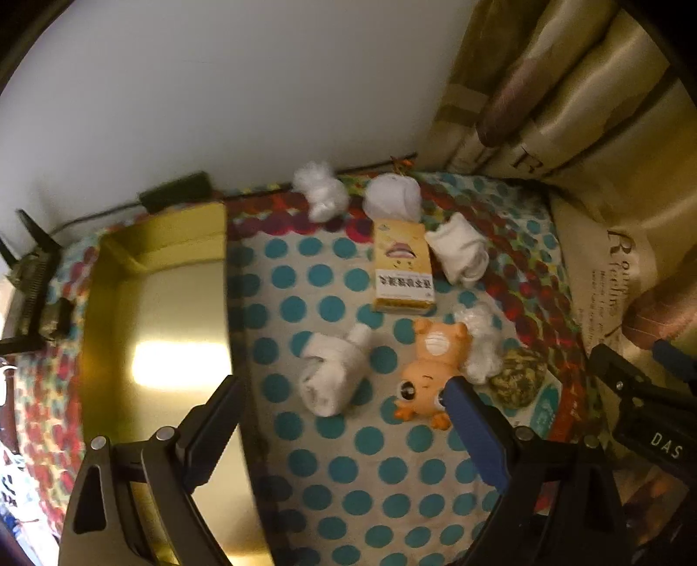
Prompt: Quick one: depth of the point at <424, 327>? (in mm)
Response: 194 mm

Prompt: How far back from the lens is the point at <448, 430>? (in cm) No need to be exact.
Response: 20 cm

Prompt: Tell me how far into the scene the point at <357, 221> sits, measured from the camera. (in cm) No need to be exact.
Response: 28 cm

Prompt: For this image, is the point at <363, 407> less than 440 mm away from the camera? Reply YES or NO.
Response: YES

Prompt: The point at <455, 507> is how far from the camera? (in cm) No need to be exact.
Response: 17 cm

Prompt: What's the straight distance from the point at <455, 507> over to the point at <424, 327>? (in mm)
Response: 166 mm

